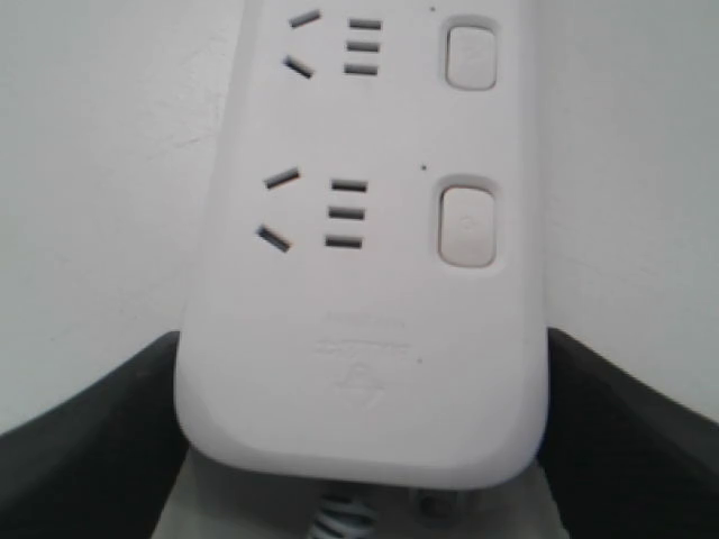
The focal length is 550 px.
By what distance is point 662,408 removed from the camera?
0.282ft

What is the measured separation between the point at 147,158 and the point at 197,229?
26mm

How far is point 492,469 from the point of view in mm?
91

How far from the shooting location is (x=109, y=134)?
154 millimetres

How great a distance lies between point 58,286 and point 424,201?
95 millimetres

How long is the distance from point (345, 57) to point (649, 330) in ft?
0.326

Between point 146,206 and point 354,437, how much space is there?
0.291ft

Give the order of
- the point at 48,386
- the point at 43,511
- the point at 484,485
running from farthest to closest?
the point at 48,386 → the point at 484,485 → the point at 43,511

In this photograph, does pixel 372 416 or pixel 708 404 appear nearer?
pixel 372 416

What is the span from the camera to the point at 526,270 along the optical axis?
0.340ft

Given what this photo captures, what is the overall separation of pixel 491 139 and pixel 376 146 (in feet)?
0.077

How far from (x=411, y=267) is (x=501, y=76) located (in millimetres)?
49

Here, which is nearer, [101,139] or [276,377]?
[276,377]

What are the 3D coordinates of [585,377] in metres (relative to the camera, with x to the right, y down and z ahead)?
(0.039, 0.023, 0.096)

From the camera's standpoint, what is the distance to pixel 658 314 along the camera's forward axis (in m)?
0.140

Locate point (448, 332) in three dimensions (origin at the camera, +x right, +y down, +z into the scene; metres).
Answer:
(0.016, 0.016, 0.097)

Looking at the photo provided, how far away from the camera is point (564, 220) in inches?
5.84

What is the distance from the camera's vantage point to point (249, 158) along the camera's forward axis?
11.0cm

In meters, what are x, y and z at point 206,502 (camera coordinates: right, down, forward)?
(-0.033, 0.057, 0.123)

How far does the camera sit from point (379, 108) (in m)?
0.115

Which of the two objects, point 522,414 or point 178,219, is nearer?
point 522,414

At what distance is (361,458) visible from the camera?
3.56 inches

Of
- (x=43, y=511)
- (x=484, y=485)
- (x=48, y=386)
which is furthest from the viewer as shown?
(x=48, y=386)
